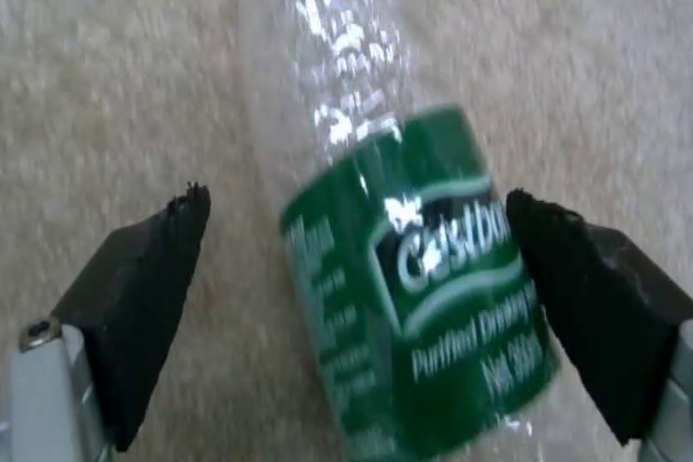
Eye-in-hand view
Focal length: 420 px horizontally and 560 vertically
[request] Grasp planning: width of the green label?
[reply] Approx. 57 millimeters
